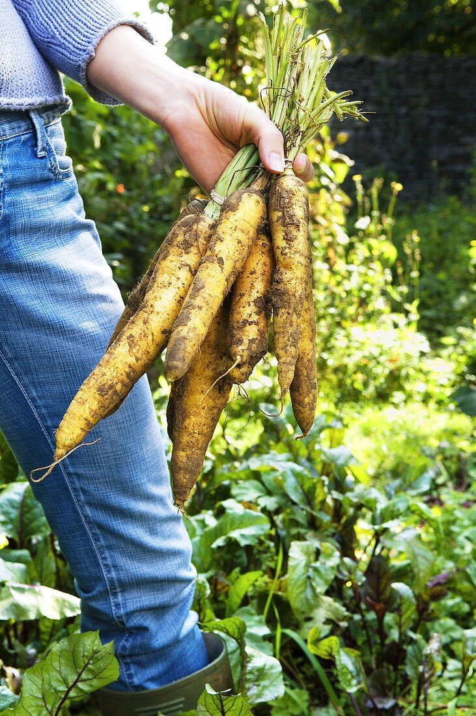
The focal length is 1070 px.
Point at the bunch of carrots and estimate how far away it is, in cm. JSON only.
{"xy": [228, 278], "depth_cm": 103.9}
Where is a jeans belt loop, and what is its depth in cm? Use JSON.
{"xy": [38, 133], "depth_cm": 103.9}
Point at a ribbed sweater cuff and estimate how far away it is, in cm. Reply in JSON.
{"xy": [92, 53], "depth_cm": 106.4}
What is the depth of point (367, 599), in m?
1.405
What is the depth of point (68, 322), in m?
1.060
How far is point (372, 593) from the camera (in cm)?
140.9
